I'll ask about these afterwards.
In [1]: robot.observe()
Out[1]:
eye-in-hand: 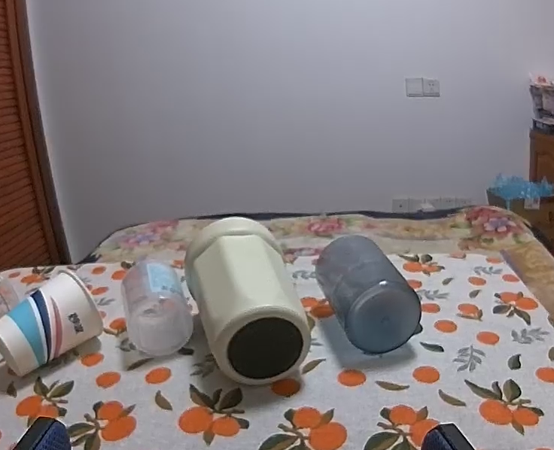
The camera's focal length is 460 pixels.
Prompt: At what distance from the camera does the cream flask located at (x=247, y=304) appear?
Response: About 30 cm

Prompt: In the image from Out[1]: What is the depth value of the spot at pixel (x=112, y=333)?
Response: About 40 cm

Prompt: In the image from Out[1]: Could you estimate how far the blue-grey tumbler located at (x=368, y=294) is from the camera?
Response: About 33 cm

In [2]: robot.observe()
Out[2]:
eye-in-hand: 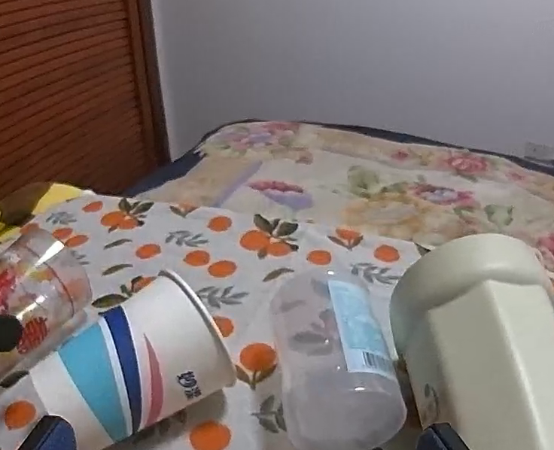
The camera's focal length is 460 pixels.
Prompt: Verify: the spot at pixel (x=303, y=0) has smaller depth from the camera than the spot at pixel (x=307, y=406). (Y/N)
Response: N

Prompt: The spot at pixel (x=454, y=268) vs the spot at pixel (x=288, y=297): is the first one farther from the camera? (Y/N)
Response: N

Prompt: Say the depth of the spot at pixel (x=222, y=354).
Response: About 20 cm

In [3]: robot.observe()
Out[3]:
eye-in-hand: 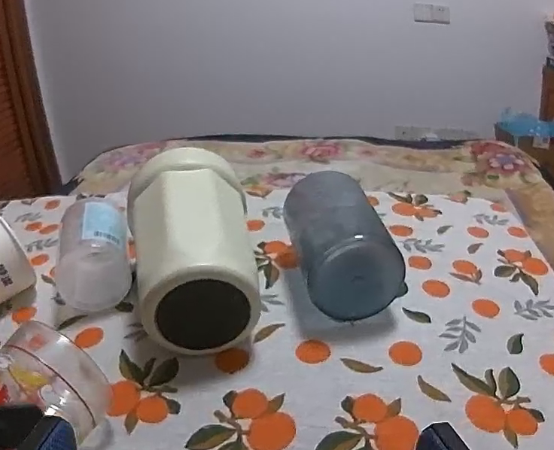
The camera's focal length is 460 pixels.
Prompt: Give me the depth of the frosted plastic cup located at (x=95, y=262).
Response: About 29 cm

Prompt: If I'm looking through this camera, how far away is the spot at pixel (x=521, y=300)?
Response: About 30 cm

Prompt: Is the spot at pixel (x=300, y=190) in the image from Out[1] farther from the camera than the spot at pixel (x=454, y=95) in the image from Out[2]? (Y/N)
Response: Y

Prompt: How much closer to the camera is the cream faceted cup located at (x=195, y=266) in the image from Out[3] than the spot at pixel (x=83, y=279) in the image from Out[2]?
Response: 4 cm

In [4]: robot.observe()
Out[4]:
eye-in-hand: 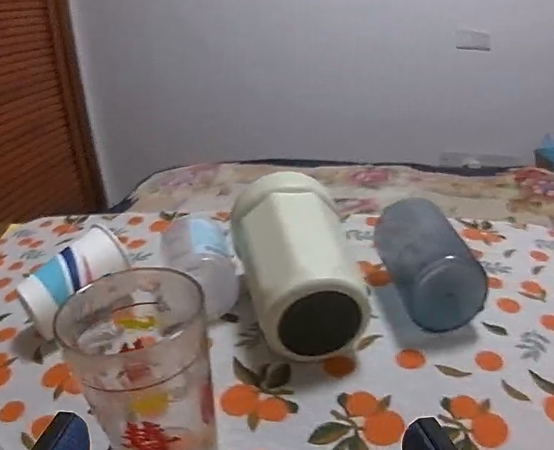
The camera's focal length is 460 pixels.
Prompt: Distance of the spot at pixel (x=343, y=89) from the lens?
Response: About 215 cm

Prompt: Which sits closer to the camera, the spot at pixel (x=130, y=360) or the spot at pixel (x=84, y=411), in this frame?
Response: The spot at pixel (x=130, y=360)

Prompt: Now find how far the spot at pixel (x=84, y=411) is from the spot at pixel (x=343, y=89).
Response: About 209 cm

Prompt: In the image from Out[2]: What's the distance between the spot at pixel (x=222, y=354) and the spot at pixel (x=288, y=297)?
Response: About 5 cm

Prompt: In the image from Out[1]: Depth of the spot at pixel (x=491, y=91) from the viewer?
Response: About 211 cm

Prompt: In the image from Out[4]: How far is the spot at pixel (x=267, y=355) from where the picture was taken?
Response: About 30 cm

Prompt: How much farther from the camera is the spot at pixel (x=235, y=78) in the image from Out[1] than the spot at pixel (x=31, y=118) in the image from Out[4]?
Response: 105 cm

